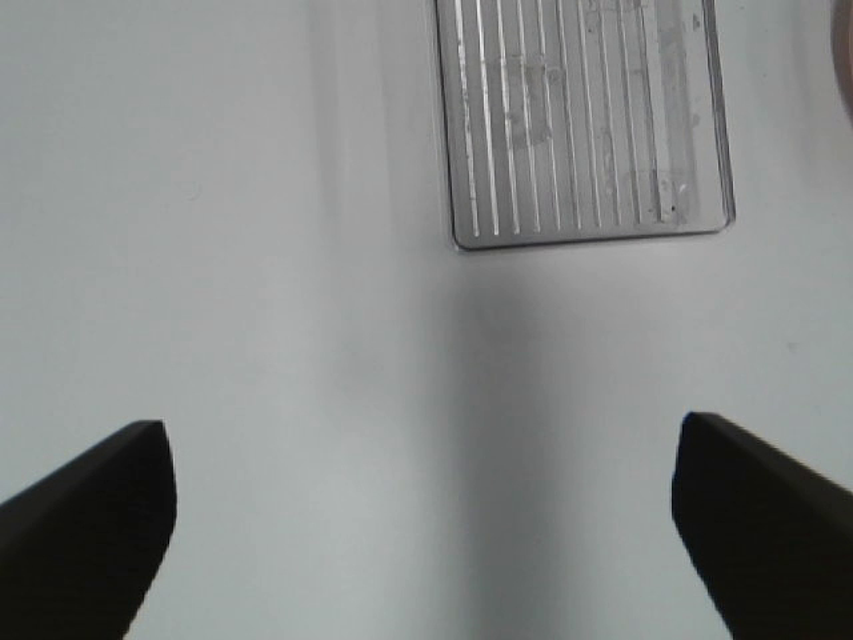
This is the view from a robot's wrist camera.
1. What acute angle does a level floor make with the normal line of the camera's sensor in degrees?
~88 degrees
